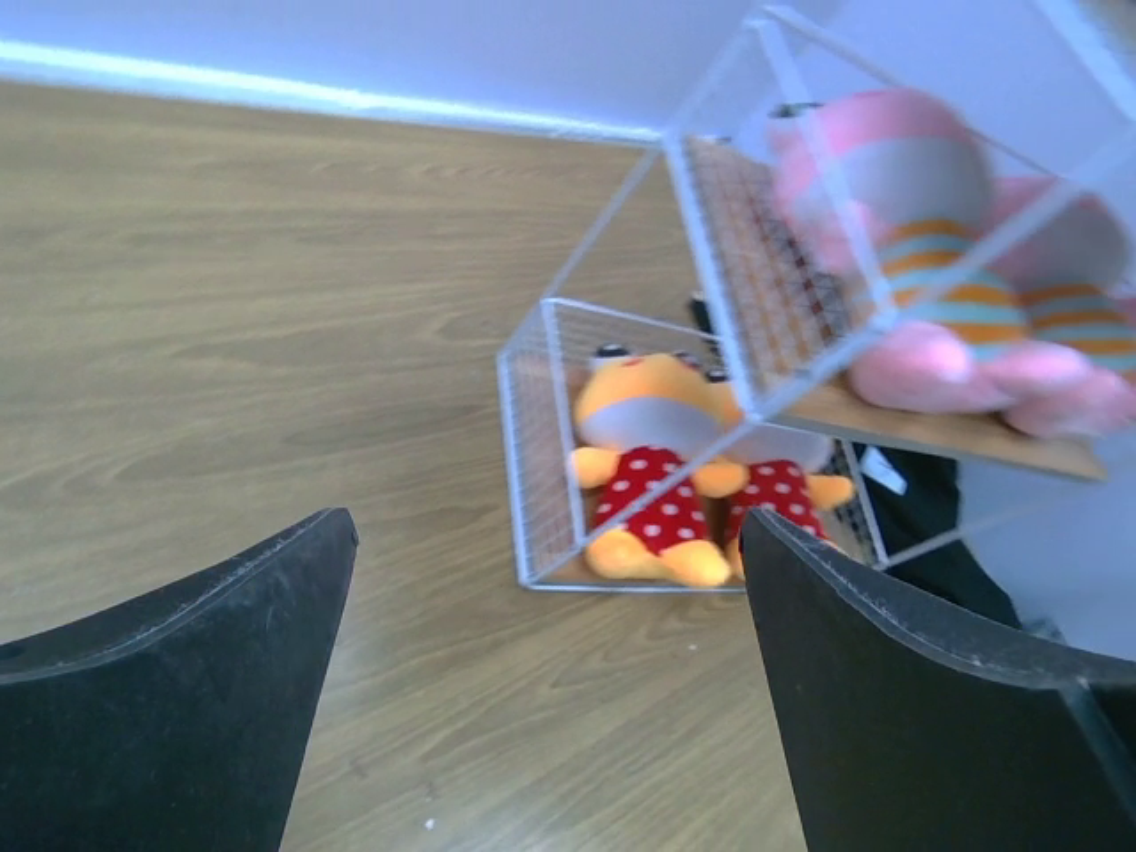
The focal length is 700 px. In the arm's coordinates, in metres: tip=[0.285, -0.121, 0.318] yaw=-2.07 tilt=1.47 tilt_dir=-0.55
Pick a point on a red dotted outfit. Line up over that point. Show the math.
Red dotted outfit: at (778, 487)
Where the gripper would land: (289, 739)
Offset right in the picture ≈ 0.318 m
Offset up in the picture ≈ 0.202 m
Picture right, in the arm's axes = (cos(yaw), sin(yaw)) = (cos(-2.07), sin(-2.07)) = (-0.479, -0.878)
Picture up, in the arm's axes = (-sin(yaw), cos(yaw)) = (0.878, -0.479)
Move = offset right × picture right + offset up × picture up = 0.318 × (-0.479, -0.878) + 0.202 × (0.878, -0.479) = (0.025, -0.376) m
New position = tip + move = (0.285, -0.121) + (0.025, -0.376) = (0.310, -0.497) m
Length of the move = √(0.025² + (-0.376)²) = 0.377 m
Already lined up (within 0.02 m)? 0.377 ≥ 0.02, so no
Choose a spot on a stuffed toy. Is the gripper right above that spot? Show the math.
Stuffed toy: at (645, 412)
Where the gripper would land: (289, 739)
Offset right in the picture ≈ 0.187 m
Offset up in the picture ≈ 0.225 m
Picture right, in the arm's axes = (cos(yaw), sin(yaw)) = (cos(-2.07), sin(-2.07)) = (-0.479, -0.878)
Picture up, in the arm's axes = (-sin(yaw), cos(yaw)) = (0.878, -0.479)
Move = offset right × picture right + offset up × picture up = 0.187 × (-0.479, -0.878) + 0.225 × (0.878, -0.479) = (0.108, -0.272) m
New position = tip + move = (0.285, -0.121) + (0.108, -0.272) = (0.393, -0.393) m
Length of the move = √(0.108² + (-0.272)²) = 0.293 m
Lined up (within 0.02 m)? 0.293 ≥ 0.02, so no
